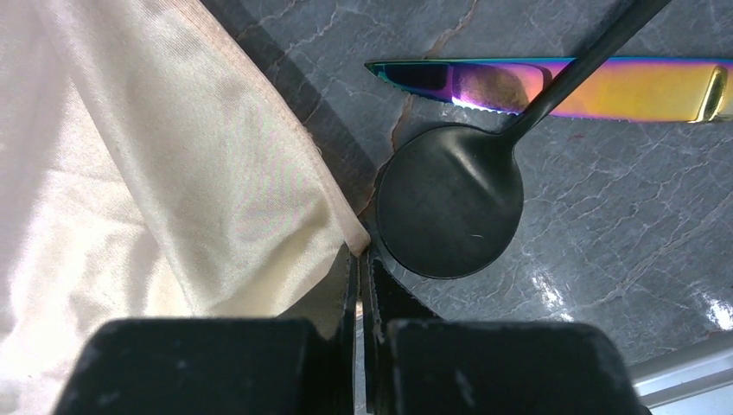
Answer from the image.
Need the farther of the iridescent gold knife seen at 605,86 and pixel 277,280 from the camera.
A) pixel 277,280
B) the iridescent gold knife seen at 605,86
A) pixel 277,280
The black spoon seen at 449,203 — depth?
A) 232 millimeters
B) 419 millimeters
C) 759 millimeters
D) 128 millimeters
D) 128 millimeters
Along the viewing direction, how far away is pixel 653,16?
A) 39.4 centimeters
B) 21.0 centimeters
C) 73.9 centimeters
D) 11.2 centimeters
D) 11.2 centimeters
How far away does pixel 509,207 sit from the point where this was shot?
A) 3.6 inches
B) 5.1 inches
B) 5.1 inches
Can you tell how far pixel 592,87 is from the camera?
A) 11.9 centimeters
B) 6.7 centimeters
A) 11.9 centimeters
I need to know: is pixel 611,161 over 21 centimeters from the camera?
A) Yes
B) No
B) No
